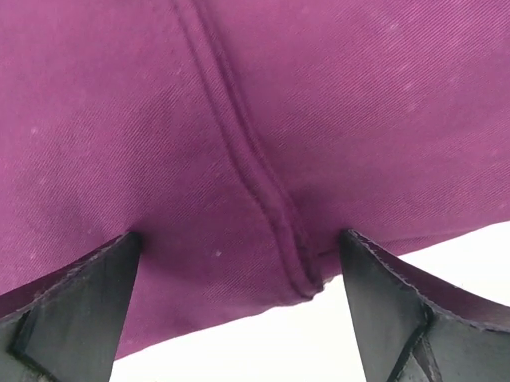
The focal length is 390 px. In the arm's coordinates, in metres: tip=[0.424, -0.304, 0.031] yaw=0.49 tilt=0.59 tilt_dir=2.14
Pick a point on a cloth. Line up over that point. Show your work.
Cloth: pixel (233, 95)
Spot straight below the gripper: (240, 235)
Offset right in the picture: about -0.002 m
Offset up in the picture: about 0.052 m
Picture right, in the arm's axes = (cos(yaw), sin(yaw)) = (cos(0.49), sin(0.49)) = (0.882, 0.471)
Picture up, in the arm's axes = (-sin(yaw), cos(yaw)) = (-0.471, 0.882)
Move = offset right * picture right + offset up * picture up = -0.002 * (0.882, 0.471) + 0.052 * (-0.471, 0.882) = (-0.026, 0.045) m
New position = tip + move = (0.424, -0.304) + (-0.026, 0.045) = (0.398, -0.259) m
Length of the move = sqrt((-0.026)^2 + 0.045^2) = 0.052 m
Lined up already (within 0.02 m)? 0.052 >= 0.02, so no
